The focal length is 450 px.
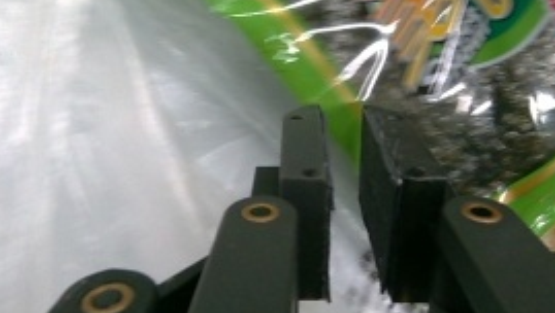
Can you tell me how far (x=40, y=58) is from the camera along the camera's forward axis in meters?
0.110

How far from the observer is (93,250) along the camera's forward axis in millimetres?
103

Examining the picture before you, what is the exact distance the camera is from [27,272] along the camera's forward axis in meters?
0.096

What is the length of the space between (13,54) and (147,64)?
0.100 feet

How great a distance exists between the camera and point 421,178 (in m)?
0.070

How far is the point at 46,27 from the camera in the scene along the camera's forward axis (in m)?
0.112

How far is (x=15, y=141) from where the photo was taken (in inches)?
4.00

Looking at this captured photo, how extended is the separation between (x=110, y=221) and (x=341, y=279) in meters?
0.062

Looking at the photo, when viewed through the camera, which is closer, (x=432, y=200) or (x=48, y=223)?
(x=432, y=200)

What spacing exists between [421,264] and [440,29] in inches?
2.73

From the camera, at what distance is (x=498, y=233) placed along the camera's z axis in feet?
0.191

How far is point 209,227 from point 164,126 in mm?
28

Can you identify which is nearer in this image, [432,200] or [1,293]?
[432,200]

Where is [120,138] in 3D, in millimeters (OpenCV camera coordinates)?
(-38, -4, 112)

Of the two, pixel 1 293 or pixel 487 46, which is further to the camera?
pixel 487 46

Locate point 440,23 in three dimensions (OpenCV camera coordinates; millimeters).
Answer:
(44, -35, 116)

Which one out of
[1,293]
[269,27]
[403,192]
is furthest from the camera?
[269,27]

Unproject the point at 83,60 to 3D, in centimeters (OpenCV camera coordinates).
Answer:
(-4.8, -2.4, 11.4)

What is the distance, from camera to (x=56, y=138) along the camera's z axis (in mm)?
106

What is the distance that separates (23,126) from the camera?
10.3 centimetres

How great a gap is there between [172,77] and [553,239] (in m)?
0.140

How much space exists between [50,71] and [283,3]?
0.196ft

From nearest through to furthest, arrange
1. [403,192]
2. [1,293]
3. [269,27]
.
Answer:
[403,192] → [1,293] → [269,27]
